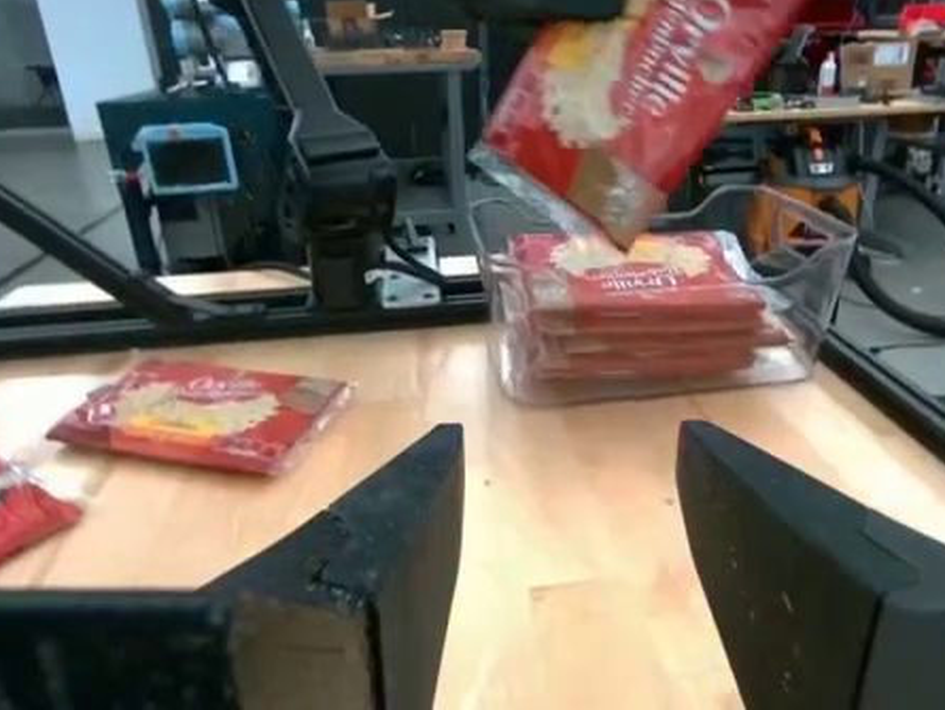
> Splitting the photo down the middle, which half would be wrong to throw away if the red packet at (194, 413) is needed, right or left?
left
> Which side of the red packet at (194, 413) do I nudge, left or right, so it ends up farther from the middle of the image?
right
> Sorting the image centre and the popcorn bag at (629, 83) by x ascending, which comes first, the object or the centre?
the centre
